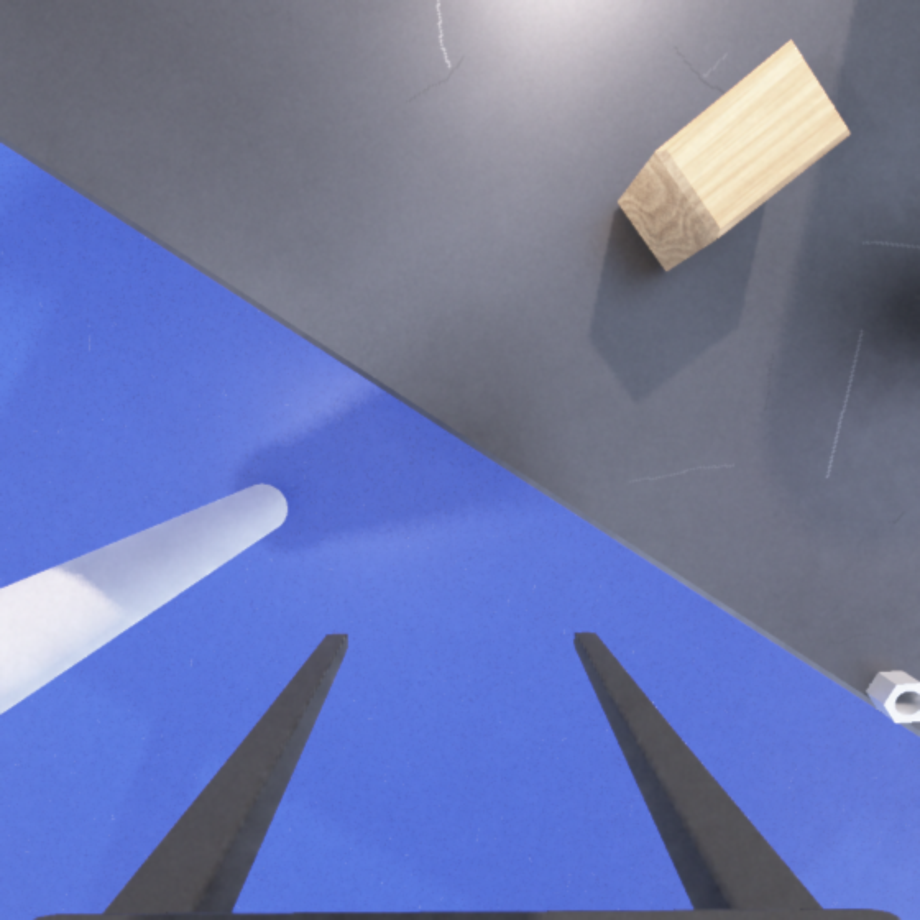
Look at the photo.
| fingertip-to-block distance | 14 cm |
| alignment offset from the tool axis to the nut | Right: 13 cm, down: 1 cm |
| range to the nut | 14 cm |
